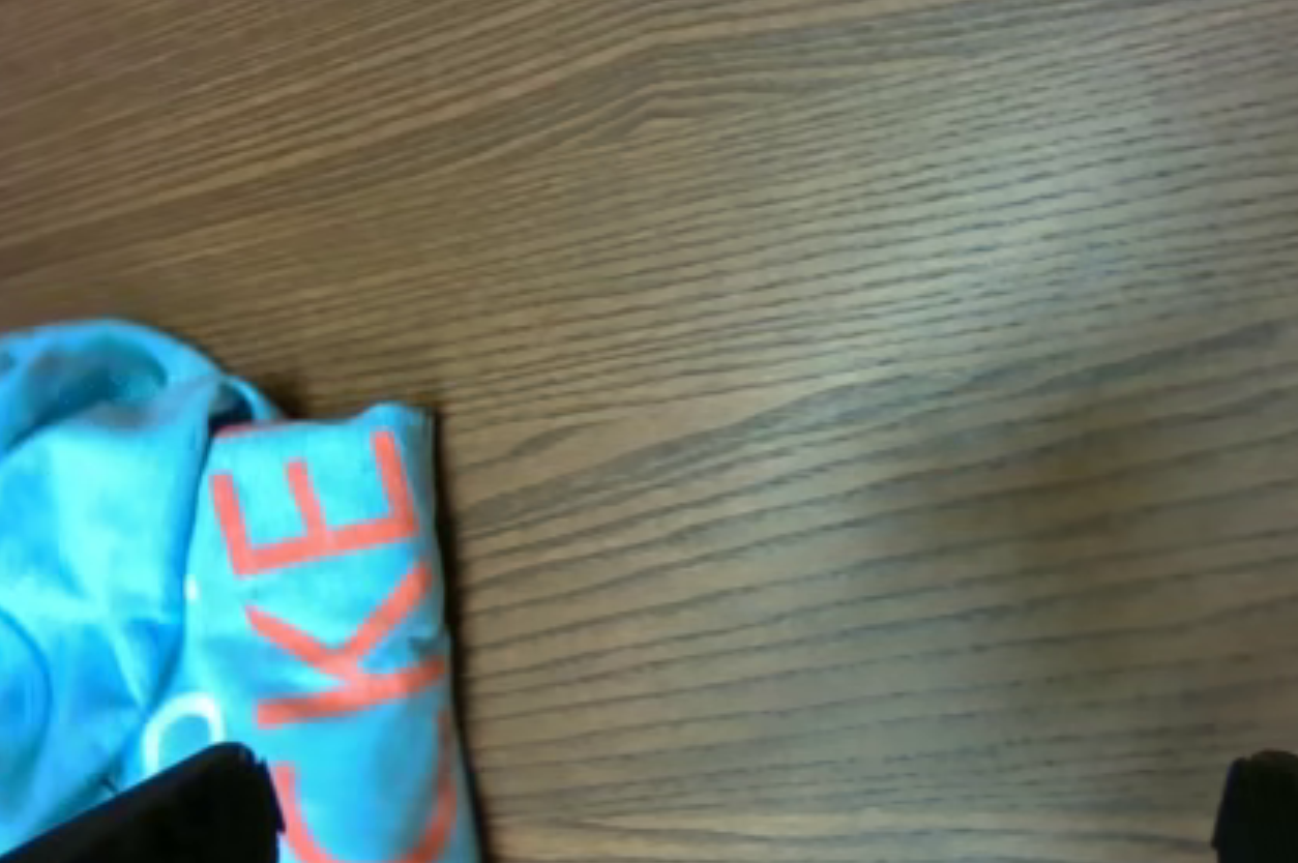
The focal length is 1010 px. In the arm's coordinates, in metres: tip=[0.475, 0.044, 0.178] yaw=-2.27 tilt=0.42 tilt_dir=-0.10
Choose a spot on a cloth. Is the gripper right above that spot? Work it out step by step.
Cloth: pixel (128, 563)
Going straight down, the gripper lands at: (916, 508)
Error right in the image ≈ -0.233 m
Error up in the image ≈ -0.022 m
Image right, in the arm's axes = (cos(yaw), sin(yaw)) = (cos(-2.27), sin(-2.27)) = (-0.644, -0.765)
Image up, in the arm's axes = (-sin(yaw), cos(yaw)) = (0.765, -0.644)
Move = error right * image right + error up * image up = -0.233 * (-0.644, -0.765) + (-0.022) * (0.765, -0.644) = (0.133, 0.192) m
New position = tip + move = (0.475, 0.044) + (0.133, 0.192) = (0.608, 0.236) m
Distance to move = sqrt(0.133^2 + 0.192^2) = 0.234 m
Lined up (within 0.02 m)? 0.234 >= 0.02, so no
